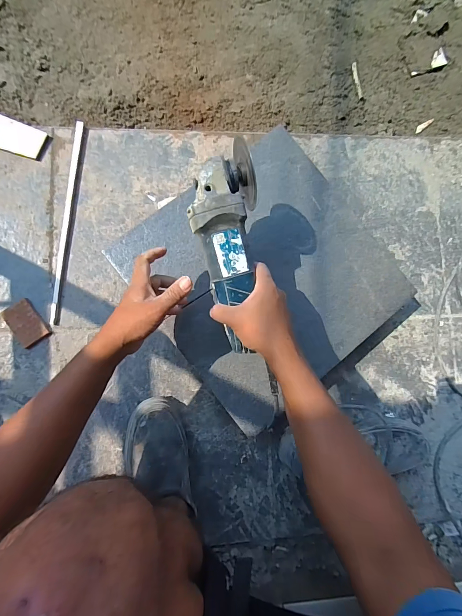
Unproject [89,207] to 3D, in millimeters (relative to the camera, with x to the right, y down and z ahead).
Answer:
(-275, -197, 602)

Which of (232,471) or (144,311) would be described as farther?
(232,471)

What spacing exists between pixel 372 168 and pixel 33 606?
0.80 metres

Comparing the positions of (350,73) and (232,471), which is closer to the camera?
(232,471)

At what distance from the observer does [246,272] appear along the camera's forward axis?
0.40 metres

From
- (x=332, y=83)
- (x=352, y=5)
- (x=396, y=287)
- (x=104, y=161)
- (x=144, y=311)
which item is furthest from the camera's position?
(x=352, y=5)

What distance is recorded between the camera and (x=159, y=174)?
62.2 cm

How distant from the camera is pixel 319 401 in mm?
345

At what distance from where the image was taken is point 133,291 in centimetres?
37.6

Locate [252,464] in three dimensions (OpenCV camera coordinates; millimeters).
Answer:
(41, 293, 579)

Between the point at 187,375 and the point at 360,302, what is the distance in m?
0.34

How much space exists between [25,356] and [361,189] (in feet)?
2.45

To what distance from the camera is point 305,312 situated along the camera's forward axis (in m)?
0.54

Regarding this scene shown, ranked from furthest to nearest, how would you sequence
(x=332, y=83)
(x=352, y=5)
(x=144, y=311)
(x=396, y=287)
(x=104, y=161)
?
(x=352, y=5) → (x=332, y=83) → (x=104, y=161) → (x=396, y=287) → (x=144, y=311)

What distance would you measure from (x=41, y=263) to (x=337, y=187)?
24.29 inches

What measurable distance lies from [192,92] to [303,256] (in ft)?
1.57

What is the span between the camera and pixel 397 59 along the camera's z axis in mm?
791

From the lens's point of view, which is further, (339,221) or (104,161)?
(104,161)

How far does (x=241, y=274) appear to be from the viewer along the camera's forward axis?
399 millimetres

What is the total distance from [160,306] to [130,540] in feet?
0.79

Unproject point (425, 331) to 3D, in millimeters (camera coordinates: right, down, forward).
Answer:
(404, 50, 642)

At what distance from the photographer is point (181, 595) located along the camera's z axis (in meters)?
0.19

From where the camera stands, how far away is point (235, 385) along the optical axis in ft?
1.67
